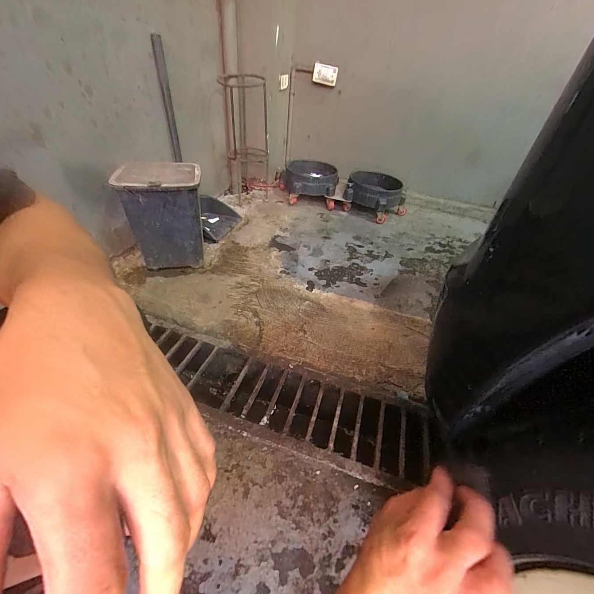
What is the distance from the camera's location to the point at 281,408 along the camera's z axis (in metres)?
0.828

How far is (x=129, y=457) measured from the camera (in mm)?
113

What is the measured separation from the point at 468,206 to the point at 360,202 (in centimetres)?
70.2

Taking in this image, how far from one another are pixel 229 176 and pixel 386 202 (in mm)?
856

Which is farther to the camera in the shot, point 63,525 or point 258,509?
point 258,509

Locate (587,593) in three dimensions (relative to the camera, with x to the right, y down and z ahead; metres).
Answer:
(0.201, 0.204, 0.188)

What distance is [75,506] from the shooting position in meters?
0.095

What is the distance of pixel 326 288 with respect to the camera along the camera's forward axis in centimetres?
98.5

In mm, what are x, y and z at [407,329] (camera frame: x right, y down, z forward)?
(353, 100, 865)

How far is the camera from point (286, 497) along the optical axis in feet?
1.655

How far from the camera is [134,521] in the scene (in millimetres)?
113

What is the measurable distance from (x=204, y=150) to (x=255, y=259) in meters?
0.673

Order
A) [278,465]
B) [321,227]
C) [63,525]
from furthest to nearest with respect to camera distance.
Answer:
1. [321,227]
2. [278,465]
3. [63,525]

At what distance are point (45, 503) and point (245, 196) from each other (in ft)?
5.162

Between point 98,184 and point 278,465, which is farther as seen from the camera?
point 98,184

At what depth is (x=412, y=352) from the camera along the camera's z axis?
2.624ft

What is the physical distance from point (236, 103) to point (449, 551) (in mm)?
1472

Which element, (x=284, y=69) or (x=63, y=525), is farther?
(x=284, y=69)

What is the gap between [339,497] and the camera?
51.3cm

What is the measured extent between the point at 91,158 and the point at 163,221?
256 millimetres

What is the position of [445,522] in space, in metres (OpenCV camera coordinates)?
(0.129, 0.195, 0.236)

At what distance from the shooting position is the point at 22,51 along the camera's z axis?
24.16 inches

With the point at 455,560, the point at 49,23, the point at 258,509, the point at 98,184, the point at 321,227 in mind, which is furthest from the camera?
the point at 321,227
